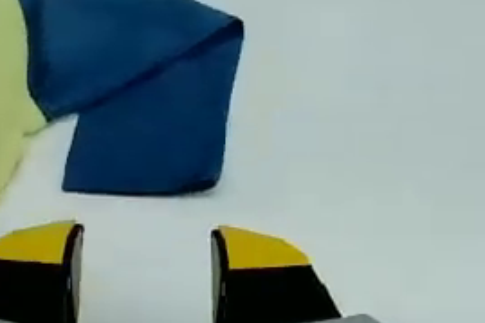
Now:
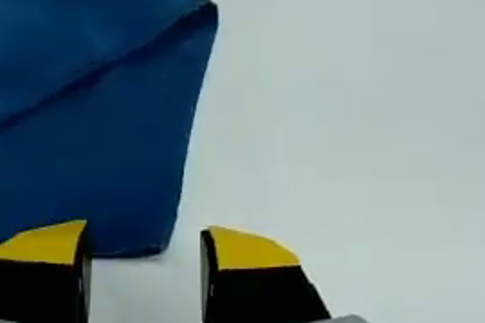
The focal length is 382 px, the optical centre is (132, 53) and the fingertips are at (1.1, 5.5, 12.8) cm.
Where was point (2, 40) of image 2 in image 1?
[81, 45]
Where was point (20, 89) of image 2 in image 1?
[97, 81]
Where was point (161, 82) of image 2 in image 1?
[202, 76]
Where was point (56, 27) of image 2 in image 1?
[120, 37]
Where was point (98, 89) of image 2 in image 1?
[155, 82]
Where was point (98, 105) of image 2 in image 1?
[158, 93]
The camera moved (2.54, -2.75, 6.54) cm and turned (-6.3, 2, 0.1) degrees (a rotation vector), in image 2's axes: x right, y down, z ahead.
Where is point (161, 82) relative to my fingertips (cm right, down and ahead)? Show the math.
Match in image 1: (202, 76)
Lens distortion: small
With the camera's turn undone = (202, 76) rotated by (6.3, -2, -0.1) degrees = (188, 34)
Shift in y = 34 − 82 = -48 px
Pixels from centre = 34 − 53 = -19 px
Depth = (focal length × move down − pixels from centre × move ahead) ÷ shift = (382 × (-2.75) − (-19) × 6.54) ÷ (-48) = (-1050.5 − (-124.26)) ÷ (-48) = -926.24 ÷ (-48) = 19.3 cm
Right of the camera = (x − centre x) × depth ÷ focal length = (161 − 132) × 19.3 ÷ 382 = 1.5 cm
Down from the camera = (y − centre y) × depth ÷ focal length = (82 − 53) × 19.3 ÷ 382 = 1.5 cm
Offset = (right, down, depth) − fingertips = (1.5, 1.5, 19.3) − (1.1, 5.5, 12.8) = (0.4, -4.0, 6.5) cm
Between the fingers? no
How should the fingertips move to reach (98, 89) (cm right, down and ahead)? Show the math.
Match in image 1: (155, 82)
Lens distortion: small
With the camera's turn undone = (155, 82) rotated by (6.3, -2, -0.1) degrees = (142, 40)
Shift in y = 40 − 89 = -49 px
Pixels from centre = 40 − 53 = -13 px
Depth = (focal length × move down − pixels from centre × move ahead) ÷ shift = (382 × (-2.75) − (-13) × 6.54) ÷ (-49) = (-1050.5 − (-85.02)) ÷ (-49) = -965.48 ÷ (-49) = 19.7 cm
Right of the camera = (x − centre x) × depth ÷ focal length = (98 − 132) × 19.7 ÷ 382 = -1.8 cm
Down from the camera = (y − centre y) × depth ÷ focal length = (89 − 53) × 19.7 ÷ 382 = 1.9 cm
Offset = (right, down, depth) − fingertips = (-1.8, 1.9, 19.7) − (1.1, 5.5, 12.8) = (-2.9, -3.6, 6.9) cm
Between the fingers? no
